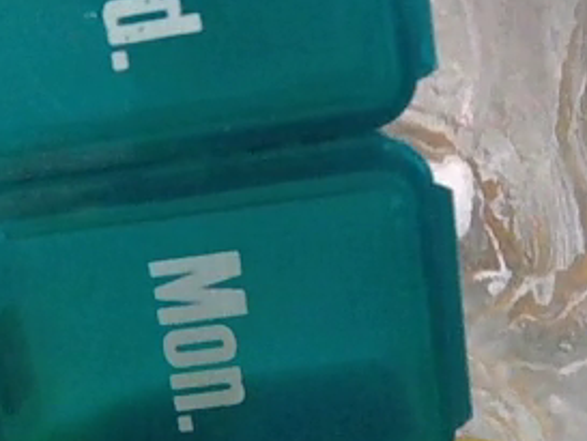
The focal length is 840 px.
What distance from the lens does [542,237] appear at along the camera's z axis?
229 millimetres

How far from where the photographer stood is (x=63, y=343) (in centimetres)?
6.6

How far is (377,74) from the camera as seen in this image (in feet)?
0.20

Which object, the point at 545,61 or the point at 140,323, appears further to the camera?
the point at 545,61

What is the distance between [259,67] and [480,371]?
0.19 meters

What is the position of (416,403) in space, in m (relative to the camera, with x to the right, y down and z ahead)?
(0.010, 0.014, 0.069)

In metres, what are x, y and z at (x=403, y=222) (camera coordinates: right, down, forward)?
(0.008, 0.000, 0.064)

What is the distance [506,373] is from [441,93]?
3.05 inches

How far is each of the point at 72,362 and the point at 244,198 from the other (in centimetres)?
1.9

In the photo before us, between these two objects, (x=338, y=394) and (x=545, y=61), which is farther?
(x=545, y=61)

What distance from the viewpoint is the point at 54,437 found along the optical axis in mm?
69

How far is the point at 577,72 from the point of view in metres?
0.23

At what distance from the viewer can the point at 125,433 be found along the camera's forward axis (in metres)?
0.07

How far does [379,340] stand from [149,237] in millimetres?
20

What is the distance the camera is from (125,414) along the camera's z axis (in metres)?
0.07

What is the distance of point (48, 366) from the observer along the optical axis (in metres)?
0.07

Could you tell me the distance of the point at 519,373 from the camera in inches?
9.04

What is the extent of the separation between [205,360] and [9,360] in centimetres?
1.6

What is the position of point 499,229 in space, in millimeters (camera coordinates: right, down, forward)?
(55, 2, 231)

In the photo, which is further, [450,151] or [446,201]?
[450,151]
